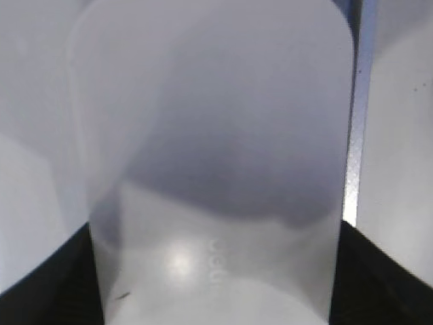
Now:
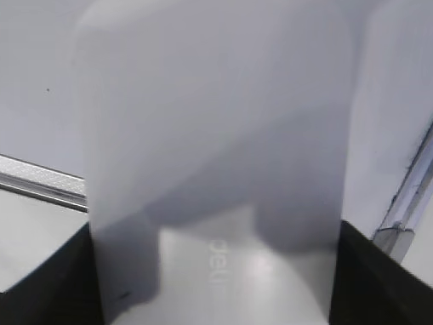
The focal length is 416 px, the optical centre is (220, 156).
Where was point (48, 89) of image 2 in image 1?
out of view
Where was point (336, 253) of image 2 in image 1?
on the gripper
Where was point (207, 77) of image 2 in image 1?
out of view
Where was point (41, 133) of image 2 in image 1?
out of view
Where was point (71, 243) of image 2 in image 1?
on the gripper
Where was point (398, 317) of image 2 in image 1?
on the gripper
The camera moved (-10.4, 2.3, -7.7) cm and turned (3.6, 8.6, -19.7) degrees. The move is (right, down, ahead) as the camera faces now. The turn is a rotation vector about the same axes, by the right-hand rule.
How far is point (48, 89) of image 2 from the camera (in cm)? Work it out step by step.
In image 1: out of view, so can't triangulate
Depth by eye ≈ 23.2 cm
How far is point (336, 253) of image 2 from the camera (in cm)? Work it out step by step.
In image 1: it moves with the camera, so can't triangulate
Depth by eye ≈ 10.1 cm
